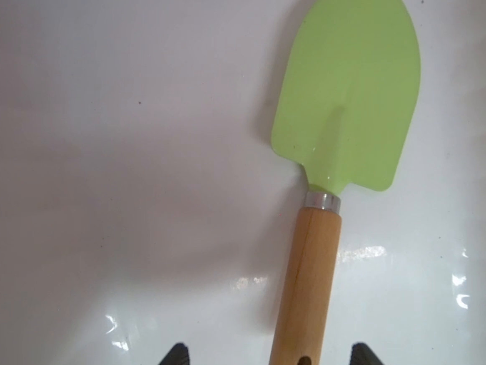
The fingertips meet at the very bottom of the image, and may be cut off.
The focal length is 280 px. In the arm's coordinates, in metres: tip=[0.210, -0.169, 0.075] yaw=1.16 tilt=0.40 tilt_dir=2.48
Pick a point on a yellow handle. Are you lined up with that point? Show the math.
Yellow handle: at (293, 364)
Spot straight below the gripper: (257, 293)
Error right in the image ≈ 0.014 m
Error up in the image ≈ -0.020 m
Image right, in the arm's axes = (cos(yaw), sin(yaw)) = (cos(1.16), sin(1.16)) = (0.399, 0.917)
Image up, in the arm's axes = (-sin(yaw), cos(yaw)) = (-0.917, 0.399)
Move = error right × image right + error up × image up = 0.014 × (0.399, 0.917) + (-0.020) × (-0.917, 0.399) = (0.024, 0.005) m
Target = tip + move = (0.210, -0.169) + (0.024, 0.005) = (0.234, -0.164) m
Distance to move = √(0.024² + 0.005²) = 0.025 m
Lined up (within 0.02 m)? 0.025 ≥ 0.02, so no
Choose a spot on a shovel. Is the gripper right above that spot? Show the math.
Shovel: at (352, 77)
Spot straight below the gripper: (257, 293)
Error right in the image ≈ 0.044 m
Error up in the image ≈ 0.103 m
Image right, in the arm's axes = (cos(yaw), sin(yaw)) = (cos(1.16), sin(1.16)) = (0.399, 0.917)
Image up, in the arm's axes = (-sin(yaw), cos(yaw)) = (-0.917, 0.399)
Move = error right × image right + error up × image up = 0.044 × (0.399, 0.917) + 0.103 × (-0.917, 0.399) = (-0.077, 0.081) m
Target = tip + move = (0.210, -0.169) + (-0.077, 0.081) = (0.133, -0.088) m
Distance to move = √((-0.077)² + 0.081²) = 0.112 m
Lined up (within 0.02 m)? 0.112 ≥ 0.02, so no
